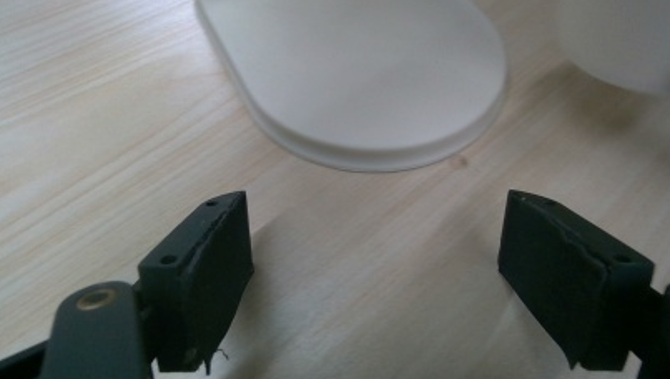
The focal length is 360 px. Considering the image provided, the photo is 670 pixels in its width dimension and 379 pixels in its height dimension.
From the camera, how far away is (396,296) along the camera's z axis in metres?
0.104

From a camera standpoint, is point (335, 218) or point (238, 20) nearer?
point (335, 218)

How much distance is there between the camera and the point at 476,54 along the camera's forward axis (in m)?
0.143

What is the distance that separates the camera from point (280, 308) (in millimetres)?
103

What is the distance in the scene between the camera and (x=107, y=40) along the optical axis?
6.28 inches

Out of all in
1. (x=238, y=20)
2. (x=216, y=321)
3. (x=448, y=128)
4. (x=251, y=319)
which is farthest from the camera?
(x=238, y=20)

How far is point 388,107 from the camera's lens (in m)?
0.129

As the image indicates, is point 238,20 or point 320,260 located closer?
point 320,260

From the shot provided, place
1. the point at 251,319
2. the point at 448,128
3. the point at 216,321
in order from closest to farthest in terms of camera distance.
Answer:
the point at 216,321 → the point at 251,319 → the point at 448,128

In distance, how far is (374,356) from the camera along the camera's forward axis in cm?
9.7

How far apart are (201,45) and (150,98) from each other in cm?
3.4

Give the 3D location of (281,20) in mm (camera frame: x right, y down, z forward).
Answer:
(-22, -71, 153)

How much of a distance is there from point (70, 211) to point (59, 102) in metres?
0.052

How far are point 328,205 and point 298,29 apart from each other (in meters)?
0.079

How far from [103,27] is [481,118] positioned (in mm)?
168

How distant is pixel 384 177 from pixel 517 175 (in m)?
0.046

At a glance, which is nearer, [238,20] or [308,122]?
[308,122]

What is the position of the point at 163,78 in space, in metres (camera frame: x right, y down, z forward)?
(-0.070, -0.045, 0.148)

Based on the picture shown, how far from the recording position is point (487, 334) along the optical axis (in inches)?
3.89

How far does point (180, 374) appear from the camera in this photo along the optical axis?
84 mm

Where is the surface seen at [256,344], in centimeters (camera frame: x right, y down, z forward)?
(-2.1, 4.3, 9.9)

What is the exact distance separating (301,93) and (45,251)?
0.318 ft

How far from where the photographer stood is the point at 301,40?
147 mm
